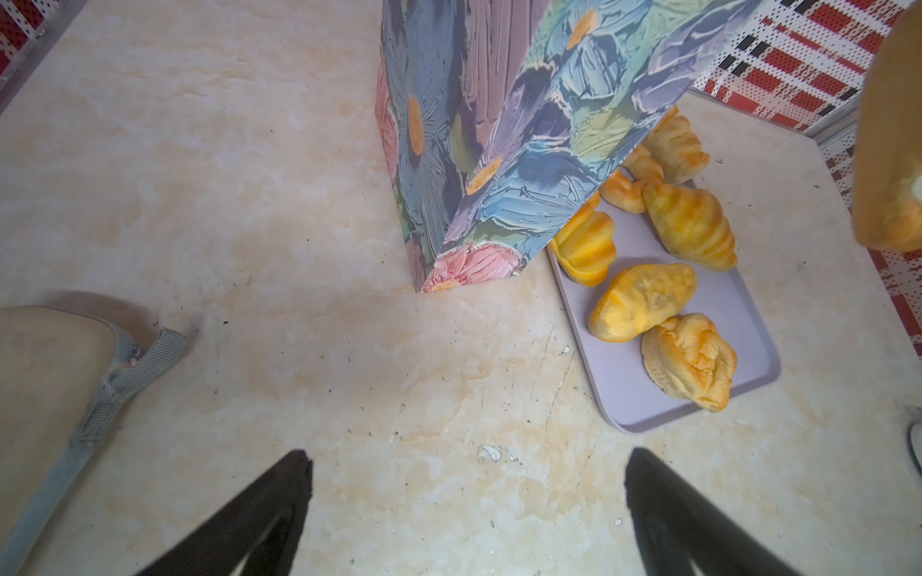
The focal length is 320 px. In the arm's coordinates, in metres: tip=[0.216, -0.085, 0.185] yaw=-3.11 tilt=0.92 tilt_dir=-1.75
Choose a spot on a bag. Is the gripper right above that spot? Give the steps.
Bag: pixel (498, 125)
Where the gripper would land: (403, 452)
Offset right in the picture ≈ 0.013 m
Offset up in the picture ≈ 0.122 m
Picture right, in the arm's axes = (cos(yaw), sin(yaw)) = (cos(-3.11), sin(-3.11)) = (-1.000, -0.032)
Picture up, in the arm's axes = (-sin(yaw), cos(yaw)) = (0.032, -1.000)
Move = offset right × picture right + offset up × picture up = 0.013 × (-1.000, -0.032) + 0.122 × (0.032, -1.000) = (-0.009, -0.122) m
Target = tip + move = (0.216, -0.085) + (-0.009, -0.122) = (0.207, -0.207) m
Distance to move = √((-0.009)² + (-0.122)²) = 0.122 m
Lined up (within 0.02 m)? 0.122 ≥ 0.02, so no
